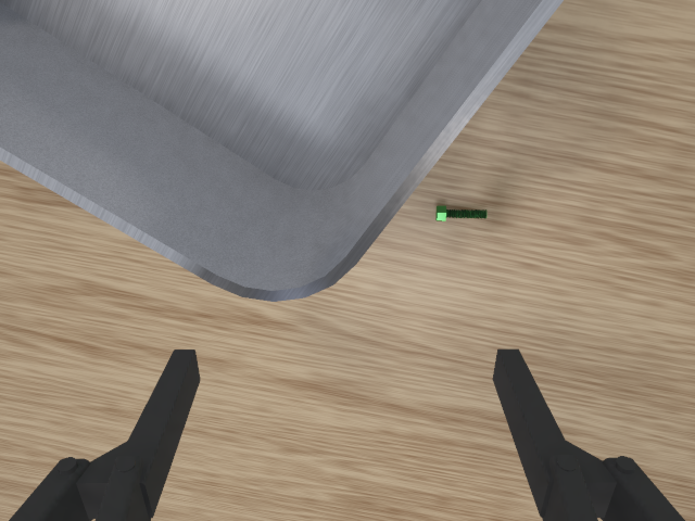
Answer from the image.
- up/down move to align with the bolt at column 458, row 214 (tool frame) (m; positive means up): 0.029
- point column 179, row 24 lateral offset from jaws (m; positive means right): -0.062
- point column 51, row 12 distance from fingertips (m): 0.171
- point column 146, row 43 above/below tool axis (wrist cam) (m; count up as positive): 0.093
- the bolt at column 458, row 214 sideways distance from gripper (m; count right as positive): 0.046
